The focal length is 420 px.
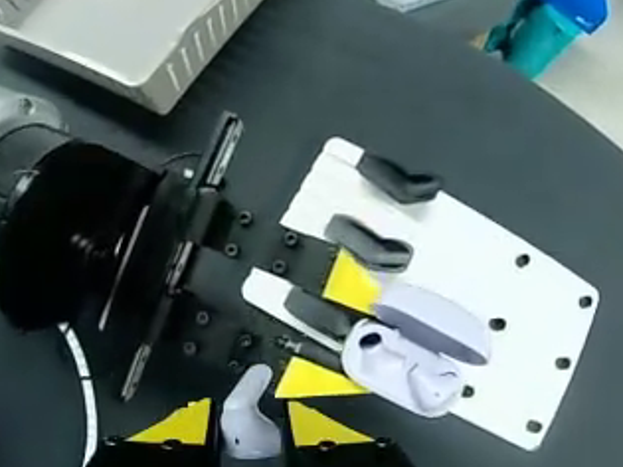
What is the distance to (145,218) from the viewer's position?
0.16m

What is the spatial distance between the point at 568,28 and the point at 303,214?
1.18m

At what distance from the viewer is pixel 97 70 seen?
304 millimetres

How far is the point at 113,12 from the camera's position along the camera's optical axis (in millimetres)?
418

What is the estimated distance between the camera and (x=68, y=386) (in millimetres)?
309

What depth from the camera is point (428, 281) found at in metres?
0.33

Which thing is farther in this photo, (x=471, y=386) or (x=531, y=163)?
(x=531, y=163)

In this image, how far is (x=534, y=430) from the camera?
29.6 cm

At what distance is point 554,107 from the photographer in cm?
38.7

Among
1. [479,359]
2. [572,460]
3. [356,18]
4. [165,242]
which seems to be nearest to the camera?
[479,359]

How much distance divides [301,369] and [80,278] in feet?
0.29

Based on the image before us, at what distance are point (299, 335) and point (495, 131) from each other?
269 mm

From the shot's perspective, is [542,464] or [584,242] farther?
[584,242]

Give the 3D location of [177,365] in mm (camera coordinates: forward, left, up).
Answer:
(318, 108, -109)

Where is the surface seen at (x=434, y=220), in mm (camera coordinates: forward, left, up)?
(342, -104, 11)

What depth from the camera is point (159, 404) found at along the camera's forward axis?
309mm

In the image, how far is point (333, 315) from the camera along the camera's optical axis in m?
0.29

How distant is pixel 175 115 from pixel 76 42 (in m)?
0.19

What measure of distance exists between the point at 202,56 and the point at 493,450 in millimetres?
450

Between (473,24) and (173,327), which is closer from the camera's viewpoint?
(173,327)

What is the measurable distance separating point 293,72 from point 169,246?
11.23 inches

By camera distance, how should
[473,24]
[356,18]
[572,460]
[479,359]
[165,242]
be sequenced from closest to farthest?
[479,359] < [165,242] < [572,460] < [356,18] < [473,24]

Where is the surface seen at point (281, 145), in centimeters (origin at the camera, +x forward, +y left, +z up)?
(36.8, 2.6, 7.9)
